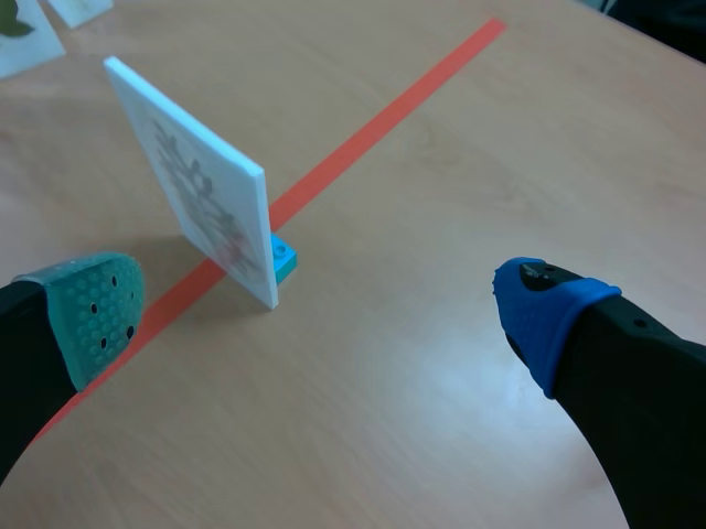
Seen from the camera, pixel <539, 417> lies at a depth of 28.6 cm.
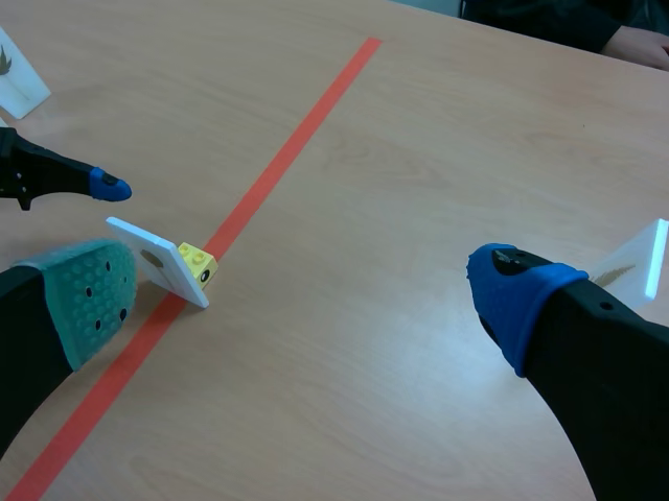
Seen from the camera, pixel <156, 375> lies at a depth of 31.2 cm.
